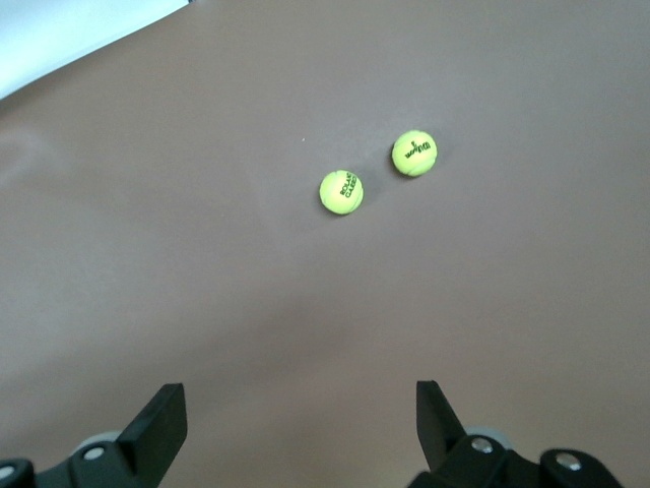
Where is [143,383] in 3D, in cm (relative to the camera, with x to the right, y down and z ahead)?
(-32.7, 24.6, 69.5)

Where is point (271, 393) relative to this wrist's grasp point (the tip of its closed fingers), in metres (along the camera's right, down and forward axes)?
(-0.088, 0.203, 0.530)

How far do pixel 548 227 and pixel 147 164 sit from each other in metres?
0.682

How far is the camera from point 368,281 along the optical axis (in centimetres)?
67.1

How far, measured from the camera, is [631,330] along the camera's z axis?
67.4 cm

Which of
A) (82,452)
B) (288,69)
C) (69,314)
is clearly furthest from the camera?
(69,314)

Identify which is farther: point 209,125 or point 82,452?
point 209,125

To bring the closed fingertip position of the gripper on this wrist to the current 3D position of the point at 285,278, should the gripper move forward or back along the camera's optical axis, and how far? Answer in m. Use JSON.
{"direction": "forward", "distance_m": 0.508}

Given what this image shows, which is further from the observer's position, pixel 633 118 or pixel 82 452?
pixel 633 118

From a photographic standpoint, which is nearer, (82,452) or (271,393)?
(82,452)

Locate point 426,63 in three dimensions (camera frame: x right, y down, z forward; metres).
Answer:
(0.160, -0.294, 0.632)

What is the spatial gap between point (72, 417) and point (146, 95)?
585 mm

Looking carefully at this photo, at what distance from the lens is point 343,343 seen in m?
0.683

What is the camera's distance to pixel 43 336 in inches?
27.09

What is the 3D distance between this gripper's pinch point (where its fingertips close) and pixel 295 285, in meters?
0.511

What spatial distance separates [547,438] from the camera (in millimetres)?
698

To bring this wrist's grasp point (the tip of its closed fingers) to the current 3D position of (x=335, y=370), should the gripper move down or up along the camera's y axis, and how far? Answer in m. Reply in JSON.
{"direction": "down", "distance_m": 0.159}

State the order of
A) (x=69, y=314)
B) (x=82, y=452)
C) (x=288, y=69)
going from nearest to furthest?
(x=82, y=452), (x=288, y=69), (x=69, y=314)

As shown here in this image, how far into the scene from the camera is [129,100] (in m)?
0.644

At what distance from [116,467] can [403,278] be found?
599mm

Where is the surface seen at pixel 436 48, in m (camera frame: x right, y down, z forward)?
(0.175, -0.318, 0.629)

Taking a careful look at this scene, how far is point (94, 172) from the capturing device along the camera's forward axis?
2.157ft

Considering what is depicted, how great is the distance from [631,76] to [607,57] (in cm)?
5.0

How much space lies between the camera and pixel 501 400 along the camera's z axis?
0.691 m

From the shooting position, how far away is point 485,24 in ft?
2.046

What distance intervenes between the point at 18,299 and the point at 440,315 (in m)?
0.735

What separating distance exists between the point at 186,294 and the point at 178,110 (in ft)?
1.013
